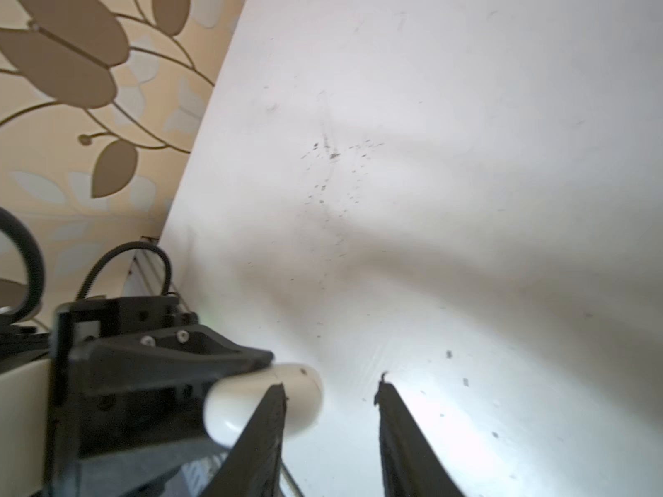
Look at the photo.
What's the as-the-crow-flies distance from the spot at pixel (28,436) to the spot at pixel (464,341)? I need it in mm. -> 228 millimetres
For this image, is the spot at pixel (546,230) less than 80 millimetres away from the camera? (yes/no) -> No
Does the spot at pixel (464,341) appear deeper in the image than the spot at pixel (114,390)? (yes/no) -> Yes
